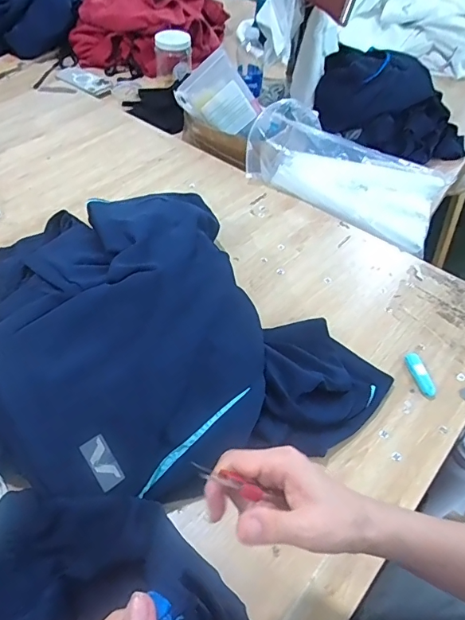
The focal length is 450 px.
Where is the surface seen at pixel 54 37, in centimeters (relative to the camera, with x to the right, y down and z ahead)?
(-50.7, -77.3, 131.2)

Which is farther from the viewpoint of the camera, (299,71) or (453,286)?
(299,71)

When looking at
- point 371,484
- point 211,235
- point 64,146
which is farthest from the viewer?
point 64,146

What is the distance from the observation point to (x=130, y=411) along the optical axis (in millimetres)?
471

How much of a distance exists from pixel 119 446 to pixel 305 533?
0.260m

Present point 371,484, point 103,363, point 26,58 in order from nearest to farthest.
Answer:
point 103,363, point 371,484, point 26,58

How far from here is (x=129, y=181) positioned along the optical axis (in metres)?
0.898

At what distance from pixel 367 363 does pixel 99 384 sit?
36.5 cm

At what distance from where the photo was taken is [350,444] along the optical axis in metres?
0.557

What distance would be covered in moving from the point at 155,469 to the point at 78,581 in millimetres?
128

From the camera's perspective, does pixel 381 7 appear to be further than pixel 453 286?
Yes

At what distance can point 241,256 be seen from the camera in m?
0.770

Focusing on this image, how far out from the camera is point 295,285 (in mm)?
735

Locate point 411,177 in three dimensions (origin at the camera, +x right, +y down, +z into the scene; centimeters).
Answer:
(35.3, -25.9, 91.6)

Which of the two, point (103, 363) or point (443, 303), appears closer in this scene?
point (103, 363)

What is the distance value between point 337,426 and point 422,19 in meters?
1.272

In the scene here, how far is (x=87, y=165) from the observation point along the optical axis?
0.924 metres

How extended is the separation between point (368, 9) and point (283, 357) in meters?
1.228

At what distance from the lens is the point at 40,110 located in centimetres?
105.1

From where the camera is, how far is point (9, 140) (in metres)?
0.963

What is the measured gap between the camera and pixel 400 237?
0.838 m

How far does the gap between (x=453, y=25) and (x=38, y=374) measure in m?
1.427

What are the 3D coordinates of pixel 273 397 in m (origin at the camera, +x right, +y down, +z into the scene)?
(0.050, 0.107, 0.542)
